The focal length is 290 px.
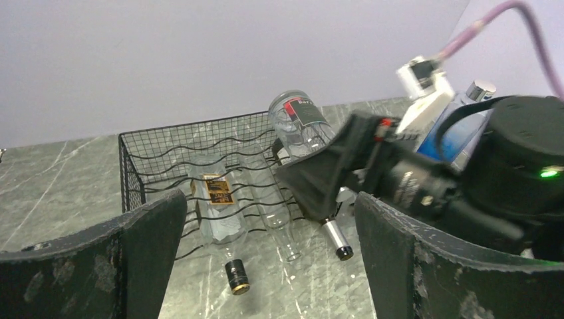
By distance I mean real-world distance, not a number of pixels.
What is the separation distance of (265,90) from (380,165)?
558 mm

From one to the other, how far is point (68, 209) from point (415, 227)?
647mm

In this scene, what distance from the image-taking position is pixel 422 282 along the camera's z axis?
0.081 metres

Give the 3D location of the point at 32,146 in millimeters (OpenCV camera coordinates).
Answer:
(-559, -34, 639)

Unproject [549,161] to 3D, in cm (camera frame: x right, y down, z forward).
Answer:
(14.7, 0.0, 15.6)

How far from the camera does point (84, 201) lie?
564 millimetres

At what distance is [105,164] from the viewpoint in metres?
0.629

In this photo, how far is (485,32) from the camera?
2.433 ft

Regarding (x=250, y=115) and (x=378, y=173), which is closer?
(x=378, y=173)

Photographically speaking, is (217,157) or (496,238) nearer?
(496,238)

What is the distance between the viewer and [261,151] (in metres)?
0.697

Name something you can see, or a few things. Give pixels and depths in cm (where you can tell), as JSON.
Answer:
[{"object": "black cap", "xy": [344, 253], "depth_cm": 49.4}, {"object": "orange label", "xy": [216, 199], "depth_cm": 50.6}, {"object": "clear red-labelled bottle", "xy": [300, 119]}]

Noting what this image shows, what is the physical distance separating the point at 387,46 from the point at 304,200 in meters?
0.677

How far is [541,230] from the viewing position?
0.199 m

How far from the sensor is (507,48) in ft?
2.307

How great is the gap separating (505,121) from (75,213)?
66.1 cm

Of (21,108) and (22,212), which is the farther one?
(21,108)

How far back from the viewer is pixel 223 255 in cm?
47.5
